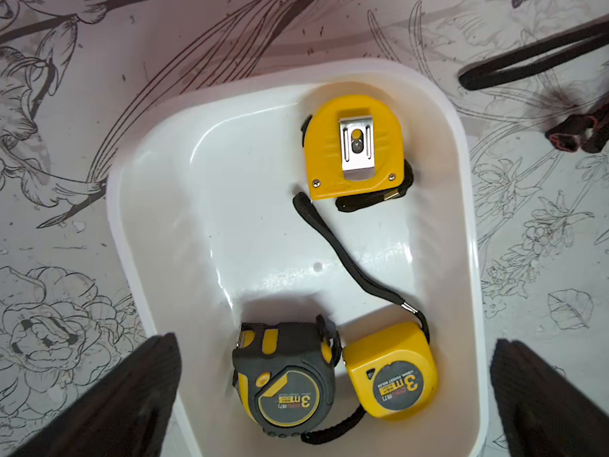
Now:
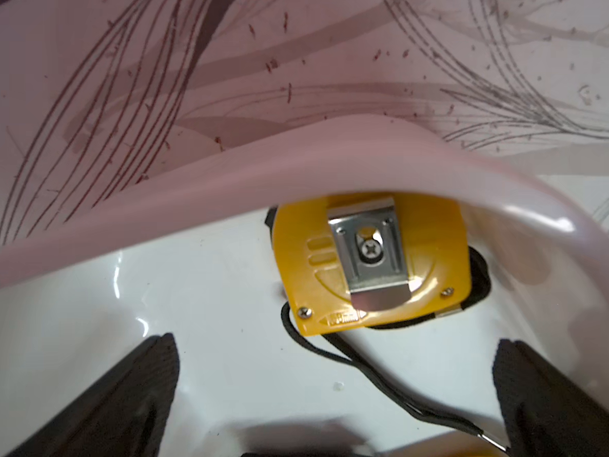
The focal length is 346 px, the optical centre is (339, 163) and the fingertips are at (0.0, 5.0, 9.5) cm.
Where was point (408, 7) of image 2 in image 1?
[381, 34]
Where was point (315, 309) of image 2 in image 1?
[322, 181]
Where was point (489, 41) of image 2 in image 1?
[417, 57]
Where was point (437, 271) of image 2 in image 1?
[388, 162]
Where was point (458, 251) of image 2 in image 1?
[398, 152]
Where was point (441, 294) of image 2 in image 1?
[388, 178]
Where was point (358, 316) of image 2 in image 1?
[346, 185]
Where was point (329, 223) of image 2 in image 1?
[339, 127]
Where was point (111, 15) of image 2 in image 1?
[229, 10]
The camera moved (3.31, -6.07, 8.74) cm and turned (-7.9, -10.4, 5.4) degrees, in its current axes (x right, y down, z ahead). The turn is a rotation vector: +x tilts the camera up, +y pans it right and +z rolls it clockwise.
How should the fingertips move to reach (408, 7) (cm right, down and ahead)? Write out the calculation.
Match in image 1: (381, 34)
Lens distortion: small, but non-square pixels can throw off triangulation
Depth: about 9.9 cm
Right of the camera: about 2.0 cm
Down from the camera: about -4.2 cm
From the fingertips = (right, down, depth) - fingertips = (2.0, -4.2, 9.9) - (0.0, 5.0, 9.5) = (2.0, -9.2, 0.4) cm
Between the fingers? no
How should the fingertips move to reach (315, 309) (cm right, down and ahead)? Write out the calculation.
Match in image 1: (322, 181)
Lens distortion: small
With the camera's turn undone = (322, 181) rotated by (7.9, 10.4, -5.4) degrees = (385, 132)
Parallax in y = 132 - 309 = -177 px
Pixels from centre = 132 - 163 = -31 px
Depth = (focal length * move down - pixels from centre * move ahead) / parallax = (346 * (-6.07) - (-31) * 8.74) / (-177) = (-2100.22 - (-270.94)) / (-177) = -1829.28 / (-177) = 10.3 cm
Right of the camera: about -0.7 cm
Down from the camera: about 4.1 cm
From the fingertips = (right, down, depth) - fingertips = (-0.7, 4.1, 10.3) - (0.0, 5.0, 9.5) = (-0.7, -0.9, 0.8) cm
Between the fingers? maybe
